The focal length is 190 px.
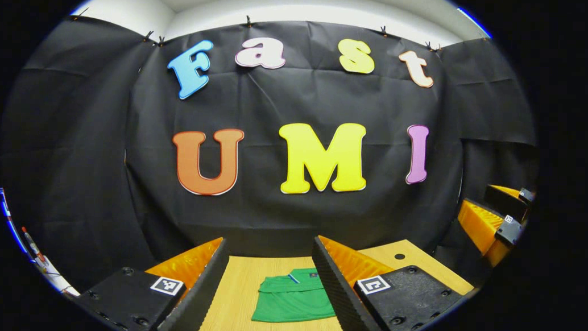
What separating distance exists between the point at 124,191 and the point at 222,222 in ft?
1.505

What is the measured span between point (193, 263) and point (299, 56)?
0.893m

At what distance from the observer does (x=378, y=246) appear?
71.3cm

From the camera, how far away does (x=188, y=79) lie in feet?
2.119

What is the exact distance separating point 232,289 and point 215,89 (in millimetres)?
887

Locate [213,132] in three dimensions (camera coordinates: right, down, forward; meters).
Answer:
(-0.316, -0.152, 0.659)

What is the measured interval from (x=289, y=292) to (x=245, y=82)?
3.010 feet

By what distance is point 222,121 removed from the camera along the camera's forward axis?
66.5 centimetres

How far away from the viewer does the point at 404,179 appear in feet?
2.229

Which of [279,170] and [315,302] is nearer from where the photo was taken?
[315,302]

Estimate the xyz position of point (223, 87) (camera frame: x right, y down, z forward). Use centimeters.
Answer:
(-29.3, -38.0, 67.0)

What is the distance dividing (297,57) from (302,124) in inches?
14.94

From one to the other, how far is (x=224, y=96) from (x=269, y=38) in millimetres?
428

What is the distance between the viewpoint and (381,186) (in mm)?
687

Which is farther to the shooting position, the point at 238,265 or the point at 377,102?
the point at 377,102

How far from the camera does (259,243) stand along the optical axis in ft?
2.244

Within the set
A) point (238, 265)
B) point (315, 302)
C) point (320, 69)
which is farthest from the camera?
point (320, 69)

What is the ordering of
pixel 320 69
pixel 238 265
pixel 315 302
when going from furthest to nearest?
pixel 320 69 > pixel 238 265 > pixel 315 302

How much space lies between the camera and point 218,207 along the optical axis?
650 millimetres

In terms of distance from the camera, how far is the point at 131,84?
551 millimetres

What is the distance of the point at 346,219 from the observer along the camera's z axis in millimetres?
689

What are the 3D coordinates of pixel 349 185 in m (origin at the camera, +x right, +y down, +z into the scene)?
(0.218, 0.088, 0.684)

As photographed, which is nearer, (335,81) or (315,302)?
(315,302)
